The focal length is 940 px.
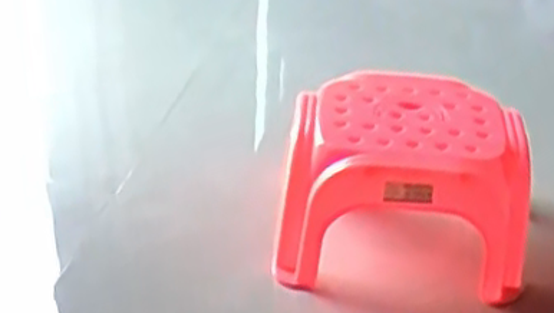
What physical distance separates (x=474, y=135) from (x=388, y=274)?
202 mm

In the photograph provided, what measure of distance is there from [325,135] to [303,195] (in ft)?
0.254

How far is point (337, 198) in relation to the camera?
111.2cm

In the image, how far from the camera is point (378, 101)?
1.192 meters

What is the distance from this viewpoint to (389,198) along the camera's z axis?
3.583 ft

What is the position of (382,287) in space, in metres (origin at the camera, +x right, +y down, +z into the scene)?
(0.134, 0.167, 1.193)

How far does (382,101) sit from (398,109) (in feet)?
0.082

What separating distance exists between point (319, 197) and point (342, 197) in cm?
3.1

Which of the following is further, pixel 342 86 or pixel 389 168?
pixel 342 86

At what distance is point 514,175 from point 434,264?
0.479 feet

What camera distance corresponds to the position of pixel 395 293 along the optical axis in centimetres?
119.9

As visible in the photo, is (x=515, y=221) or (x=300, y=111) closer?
(x=515, y=221)

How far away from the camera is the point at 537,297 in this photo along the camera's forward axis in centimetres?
114.4

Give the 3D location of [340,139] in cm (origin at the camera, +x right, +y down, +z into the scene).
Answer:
(7.7, -2.0, 113.6)

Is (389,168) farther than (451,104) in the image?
No

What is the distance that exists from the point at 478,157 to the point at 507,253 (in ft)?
0.415

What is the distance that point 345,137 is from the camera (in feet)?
3.740

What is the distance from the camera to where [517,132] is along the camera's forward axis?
3.852 ft

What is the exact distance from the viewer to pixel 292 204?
1169 mm

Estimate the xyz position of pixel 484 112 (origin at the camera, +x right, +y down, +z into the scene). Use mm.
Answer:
(262, -55, 1190)

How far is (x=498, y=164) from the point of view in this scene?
1097mm
